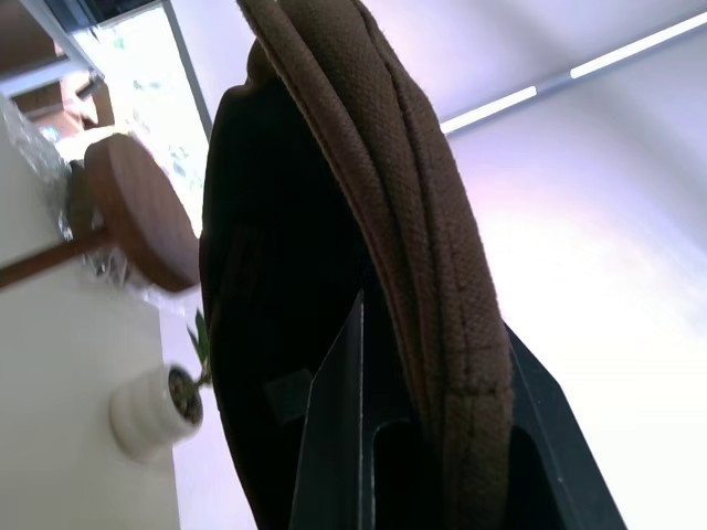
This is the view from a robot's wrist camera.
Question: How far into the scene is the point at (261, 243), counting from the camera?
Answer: 5.3 in

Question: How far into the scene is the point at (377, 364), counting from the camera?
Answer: 2.7 in

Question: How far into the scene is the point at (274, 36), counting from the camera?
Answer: 2.8 in

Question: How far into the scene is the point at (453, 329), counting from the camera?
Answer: 2.3 in

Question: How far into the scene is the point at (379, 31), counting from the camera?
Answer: 2.8 in

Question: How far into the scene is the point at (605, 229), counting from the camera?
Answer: 32.2 in

